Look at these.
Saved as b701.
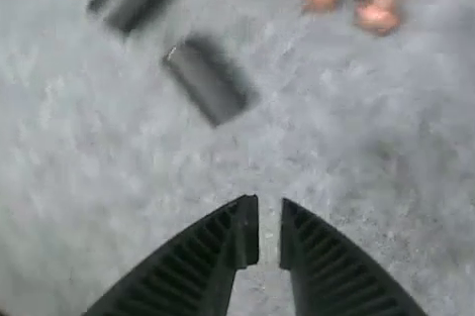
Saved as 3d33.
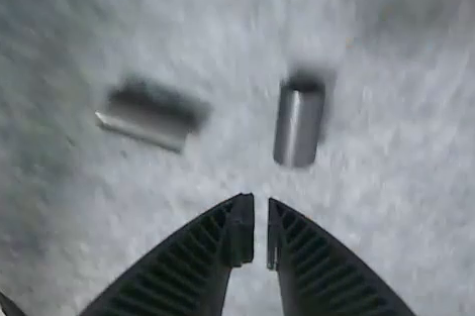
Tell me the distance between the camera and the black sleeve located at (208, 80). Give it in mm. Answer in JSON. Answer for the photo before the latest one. {"estimate_mm": 186}
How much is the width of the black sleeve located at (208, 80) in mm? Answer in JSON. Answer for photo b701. {"estimate_mm": 22}
